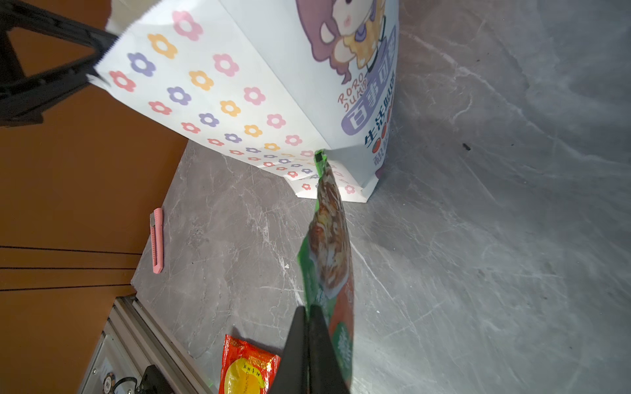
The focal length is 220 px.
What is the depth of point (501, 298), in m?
0.21
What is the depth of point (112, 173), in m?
0.47
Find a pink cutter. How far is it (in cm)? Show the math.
Position in the image: (157, 240)
Edges: (156, 208), (157, 273)
Apparent span = √((157 − 156)² + (273 − 208)²) = 65 px
Physical span ≈ 14.2 cm
Depth = focal length × physical span ÷ apparent span = 220 × 14.2 ÷ 65 = 48.1 cm
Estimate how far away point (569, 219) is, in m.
0.20
